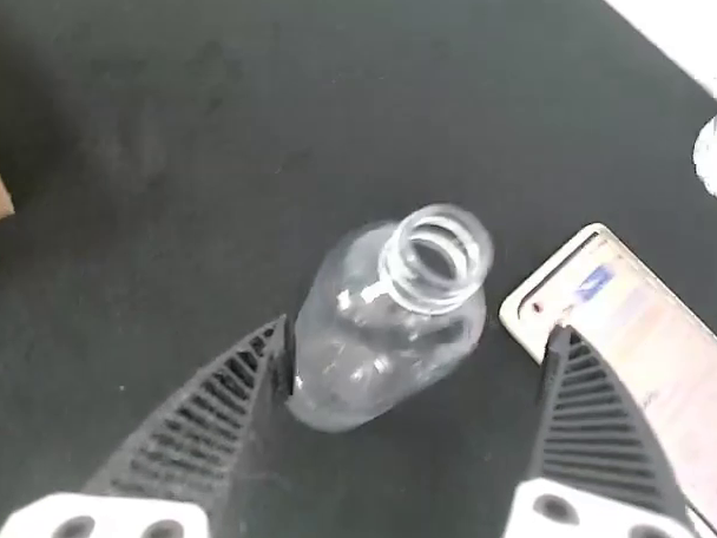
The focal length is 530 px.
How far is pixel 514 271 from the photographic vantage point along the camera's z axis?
242 millimetres

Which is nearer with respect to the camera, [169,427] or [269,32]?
[169,427]

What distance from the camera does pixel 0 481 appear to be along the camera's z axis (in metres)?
0.17

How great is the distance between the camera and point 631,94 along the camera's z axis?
31.1 centimetres

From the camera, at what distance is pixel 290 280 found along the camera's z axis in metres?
0.22

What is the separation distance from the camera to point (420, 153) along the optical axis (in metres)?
0.26

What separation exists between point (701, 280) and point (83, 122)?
11.59 inches

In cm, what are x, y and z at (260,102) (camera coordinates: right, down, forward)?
(-4.6, -7.9, 25.1)

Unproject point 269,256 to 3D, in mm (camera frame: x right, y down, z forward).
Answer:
(-37, -5, 219)

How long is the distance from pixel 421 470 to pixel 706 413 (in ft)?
0.42

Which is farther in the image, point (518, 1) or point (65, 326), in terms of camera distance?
point (518, 1)

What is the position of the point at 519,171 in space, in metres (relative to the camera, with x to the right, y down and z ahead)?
(0.080, -0.048, 0.267)

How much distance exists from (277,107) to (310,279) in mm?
89

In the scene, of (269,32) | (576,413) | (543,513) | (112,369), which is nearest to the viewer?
(543,513)

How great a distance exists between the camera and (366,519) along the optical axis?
18.8 centimetres

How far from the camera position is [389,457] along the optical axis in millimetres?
198

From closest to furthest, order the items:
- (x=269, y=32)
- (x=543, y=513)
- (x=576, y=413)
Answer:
(x=543, y=513), (x=576, y=413), (x=269, y=32)

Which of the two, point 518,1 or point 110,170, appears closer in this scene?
point 110,170

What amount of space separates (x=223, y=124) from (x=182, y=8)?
73mm

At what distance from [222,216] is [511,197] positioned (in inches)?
5.35

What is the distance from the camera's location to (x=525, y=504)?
79 mm

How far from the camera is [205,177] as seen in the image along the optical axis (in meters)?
0.23

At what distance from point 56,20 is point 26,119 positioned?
0.06 meters
